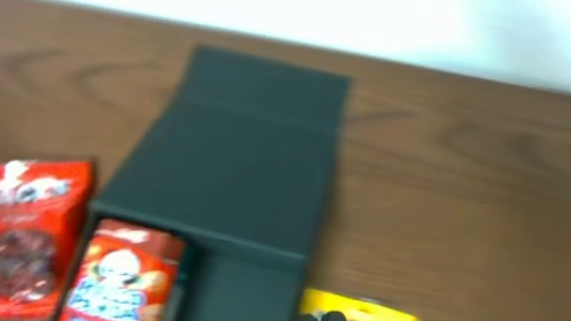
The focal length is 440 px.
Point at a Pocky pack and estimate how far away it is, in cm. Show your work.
Pixel: (28, 195)
Edge pixels: (17, 319), (29, 161)
Span in the image = √((29 - 17)² + (319 - 161)²) = 158 px
Real span ≈ 16.3 cm
Distance = focal length × real span / span in the image = 440 × 16.3 / 158 = 45.4 cm
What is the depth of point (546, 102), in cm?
53.3
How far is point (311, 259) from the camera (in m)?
0.462
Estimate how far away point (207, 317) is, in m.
0.438
